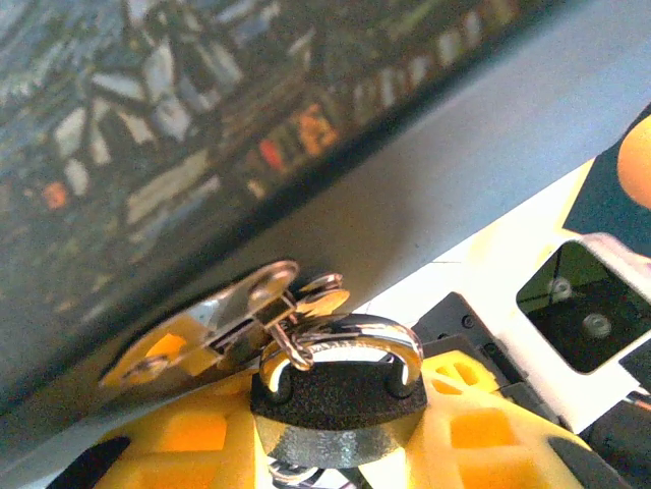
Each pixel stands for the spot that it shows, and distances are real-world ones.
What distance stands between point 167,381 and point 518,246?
73.5 centimetres

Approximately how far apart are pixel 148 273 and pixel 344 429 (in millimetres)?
41

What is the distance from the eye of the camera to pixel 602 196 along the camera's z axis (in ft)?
2.097

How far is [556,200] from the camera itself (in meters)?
0.671

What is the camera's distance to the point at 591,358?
0.153 meters

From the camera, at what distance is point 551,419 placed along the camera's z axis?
157 millimetres

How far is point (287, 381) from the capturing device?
71 mm

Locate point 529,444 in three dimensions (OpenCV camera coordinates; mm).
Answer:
(32, 30, 62)

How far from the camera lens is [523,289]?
0.175m

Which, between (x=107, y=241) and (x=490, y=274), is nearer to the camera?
(x=107, y=241)

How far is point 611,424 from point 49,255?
25.8cm

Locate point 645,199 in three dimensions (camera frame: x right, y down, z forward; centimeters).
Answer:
(49.3, -7.3, 60.9)

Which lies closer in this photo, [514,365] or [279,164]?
[279,164]

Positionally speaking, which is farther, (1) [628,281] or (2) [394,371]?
(1) [628,281]

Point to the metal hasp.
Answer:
(219, 321)

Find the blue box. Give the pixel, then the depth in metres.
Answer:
[203, 122], 0.041 metres

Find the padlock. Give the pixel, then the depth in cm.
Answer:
[341, 399], 7.0 cm

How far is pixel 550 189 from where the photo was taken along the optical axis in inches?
26.66

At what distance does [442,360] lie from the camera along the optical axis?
15.5cm

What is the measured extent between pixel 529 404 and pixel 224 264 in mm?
152
